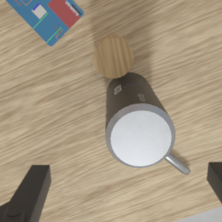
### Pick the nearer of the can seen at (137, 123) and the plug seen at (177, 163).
The can

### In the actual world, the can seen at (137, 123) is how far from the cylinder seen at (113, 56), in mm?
94 mm

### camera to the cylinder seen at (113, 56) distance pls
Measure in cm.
27.7 cm

